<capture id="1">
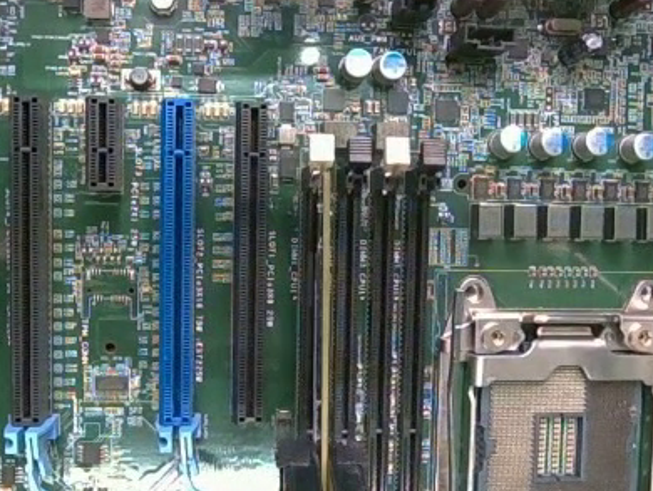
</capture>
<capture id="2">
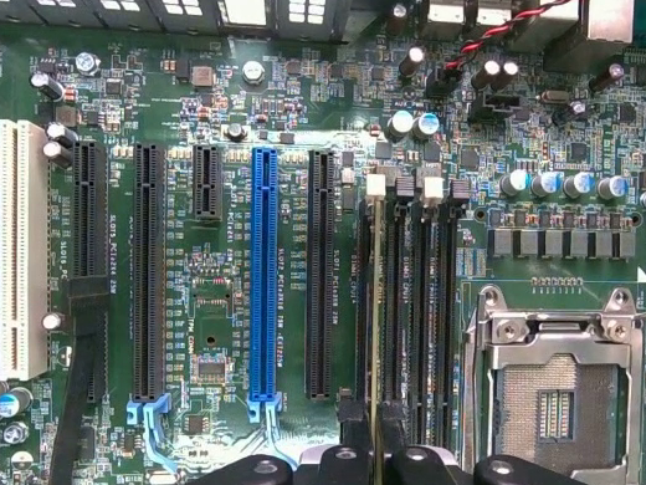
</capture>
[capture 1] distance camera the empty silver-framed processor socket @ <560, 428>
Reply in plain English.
From the lens, the empty silver-framed processor socket @ <560, 428> is about 20.6 centimetres away.
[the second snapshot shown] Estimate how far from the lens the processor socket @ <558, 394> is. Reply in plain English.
The camera is separated from the processor socket @ <558, 394> by 19.0 centimetres.
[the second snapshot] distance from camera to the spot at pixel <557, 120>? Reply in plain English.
The depth of the spot at pixel <557, 120> is 19.5 centimetres.
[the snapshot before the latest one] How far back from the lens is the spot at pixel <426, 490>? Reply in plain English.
The spot at pixel <426, 490> sits 20.1 centimetres from the camera.
